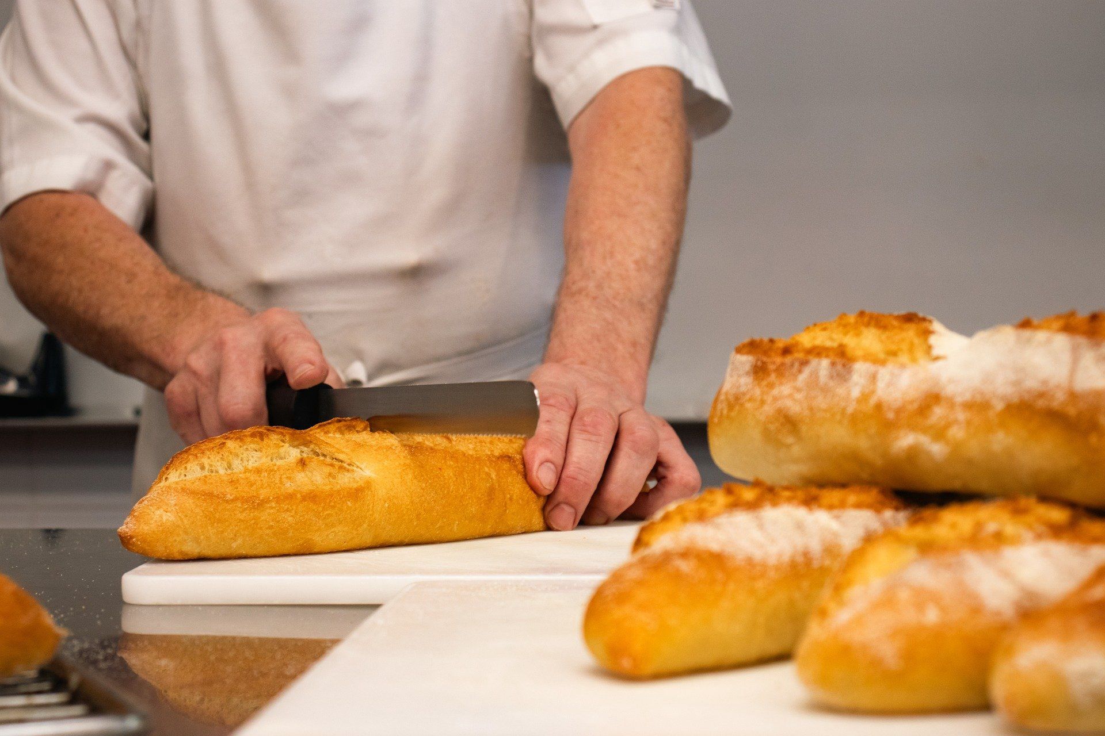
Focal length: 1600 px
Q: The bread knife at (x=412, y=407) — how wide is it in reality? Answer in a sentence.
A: Edge to edge, the bread knife at (x=412, y=407) spans 3.3 cm.
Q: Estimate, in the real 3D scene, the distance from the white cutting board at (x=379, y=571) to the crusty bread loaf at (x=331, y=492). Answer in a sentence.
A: The actual distance between the white cutting board at (x=379, y=571) and the crusty bread loaf at (x=331, y=492) is close to 10.0 cm.
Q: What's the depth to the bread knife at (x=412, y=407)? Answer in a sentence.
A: In this image, the depth of the bread knife at (x=412, y=407) is roughly 117.7 cm.
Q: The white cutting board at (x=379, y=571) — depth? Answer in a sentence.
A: The z-distance from the camera to the white cutting board at (x=379, y=571) is 100.2 cm.
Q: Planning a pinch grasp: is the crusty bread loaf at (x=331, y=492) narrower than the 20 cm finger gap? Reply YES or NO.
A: YES
